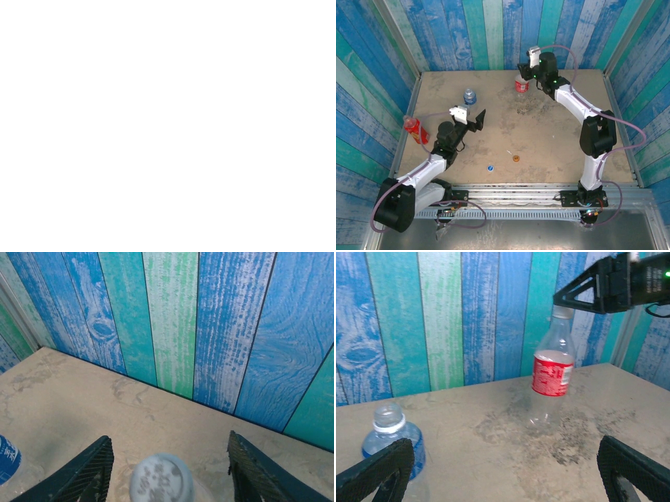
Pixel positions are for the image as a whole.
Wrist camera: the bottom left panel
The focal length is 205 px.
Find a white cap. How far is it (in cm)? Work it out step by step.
Location: (162, 479)
Edge pixels: (130, 477), (192, 477)
Size in the image = 192 - 130 = 62 px
Actual size ≈ 2.8 cm
Distance = focal length × actual size / size in the image = 205 × 2.8 / 62 = 9.3 cm
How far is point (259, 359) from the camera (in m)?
0.324
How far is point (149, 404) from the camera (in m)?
0.450
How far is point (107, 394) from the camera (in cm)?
48.1
